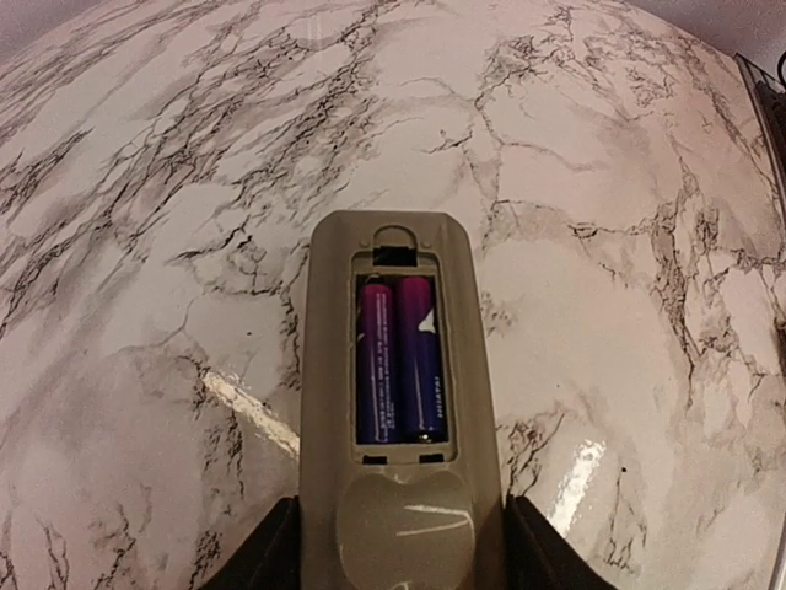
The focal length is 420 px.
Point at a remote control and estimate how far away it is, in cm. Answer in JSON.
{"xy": [399, 493], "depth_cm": 8.2}
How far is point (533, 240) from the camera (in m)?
0.15
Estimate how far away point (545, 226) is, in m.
0.16
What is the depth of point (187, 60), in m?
0.22
